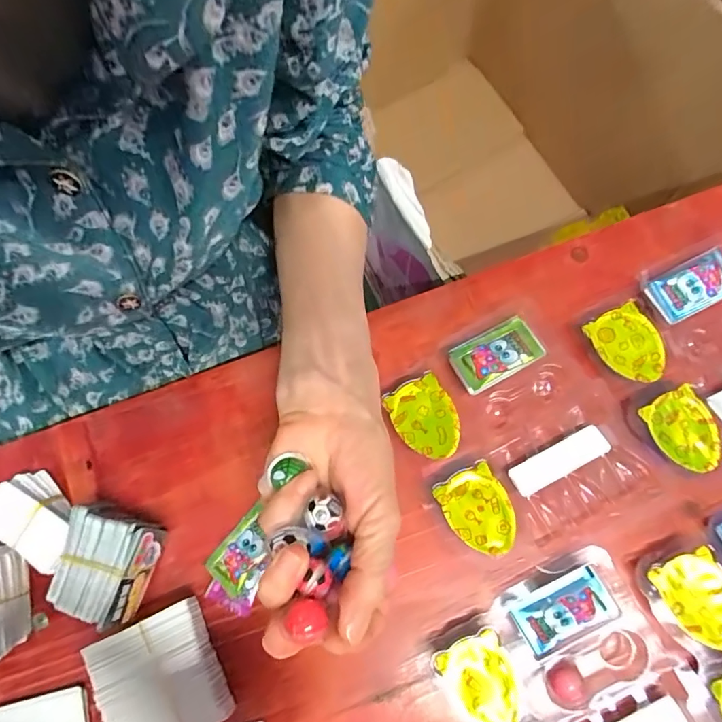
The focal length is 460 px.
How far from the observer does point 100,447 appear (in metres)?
0.308

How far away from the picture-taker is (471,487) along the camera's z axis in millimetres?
273

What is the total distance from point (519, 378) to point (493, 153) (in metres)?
0.685

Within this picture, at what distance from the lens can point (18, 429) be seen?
363 millimetres

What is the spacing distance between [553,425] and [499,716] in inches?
6.82

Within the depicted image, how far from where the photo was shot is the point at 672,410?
0.277m

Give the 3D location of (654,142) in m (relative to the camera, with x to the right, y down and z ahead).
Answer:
(0.376, -0.274, 0.600)

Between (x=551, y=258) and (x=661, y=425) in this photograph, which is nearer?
(x=661, y=425)

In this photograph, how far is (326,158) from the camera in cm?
29.5

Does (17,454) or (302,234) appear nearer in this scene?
(302,234)

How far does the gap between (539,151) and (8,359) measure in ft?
2.592

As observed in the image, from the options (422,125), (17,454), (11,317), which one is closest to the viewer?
(11,317)

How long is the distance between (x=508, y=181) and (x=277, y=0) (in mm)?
741

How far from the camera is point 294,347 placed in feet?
0.829

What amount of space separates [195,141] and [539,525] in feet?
0.917

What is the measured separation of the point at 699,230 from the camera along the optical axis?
0.324m

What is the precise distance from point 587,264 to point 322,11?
226 mm

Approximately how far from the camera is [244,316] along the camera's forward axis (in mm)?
347

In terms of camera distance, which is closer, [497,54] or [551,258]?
[551,258]

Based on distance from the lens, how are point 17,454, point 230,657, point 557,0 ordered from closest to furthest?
point 230,657 < point 17,454 < point 557,0

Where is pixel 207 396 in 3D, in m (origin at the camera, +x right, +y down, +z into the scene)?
(-0.103, 0.026, 0.315)

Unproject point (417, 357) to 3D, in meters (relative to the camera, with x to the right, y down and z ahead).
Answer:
(0.040, -0.001, 0.318)

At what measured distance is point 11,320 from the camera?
0.221m
